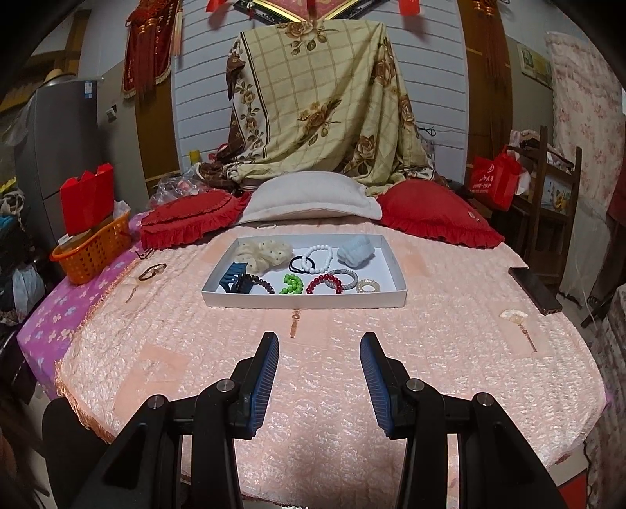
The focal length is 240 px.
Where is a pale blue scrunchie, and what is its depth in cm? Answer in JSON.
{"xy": [355, 251], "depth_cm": 45.3}
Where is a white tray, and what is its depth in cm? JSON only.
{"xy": [383, 269], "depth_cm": 46.3}
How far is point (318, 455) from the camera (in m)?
0.191
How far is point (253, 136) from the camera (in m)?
1.083
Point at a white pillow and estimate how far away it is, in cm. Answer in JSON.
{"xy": [301, 195], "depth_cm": 63.6}
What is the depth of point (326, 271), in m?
0.462
